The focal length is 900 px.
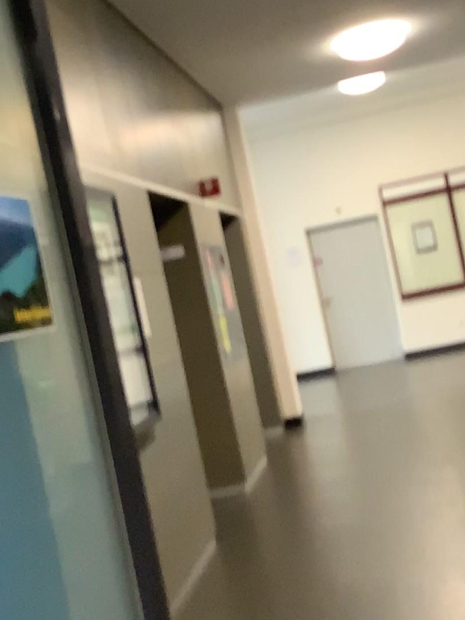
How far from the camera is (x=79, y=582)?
2.07 metres

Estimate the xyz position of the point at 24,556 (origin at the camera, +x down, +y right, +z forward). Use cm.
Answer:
(46, -39, 171)

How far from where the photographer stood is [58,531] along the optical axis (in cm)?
196

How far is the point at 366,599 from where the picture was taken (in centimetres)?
380

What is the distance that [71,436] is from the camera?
2027 millimetres

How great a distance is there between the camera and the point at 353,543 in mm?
4571

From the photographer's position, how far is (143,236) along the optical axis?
15.7ft

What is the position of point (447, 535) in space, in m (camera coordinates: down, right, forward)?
(1.11, 1.05, 4.38)

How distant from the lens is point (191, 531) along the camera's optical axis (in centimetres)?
464

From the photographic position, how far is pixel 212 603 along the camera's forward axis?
4153mm

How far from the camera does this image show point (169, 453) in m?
4.54

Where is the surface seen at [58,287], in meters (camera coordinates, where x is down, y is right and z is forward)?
(-0.05, -0.39, 2.07)
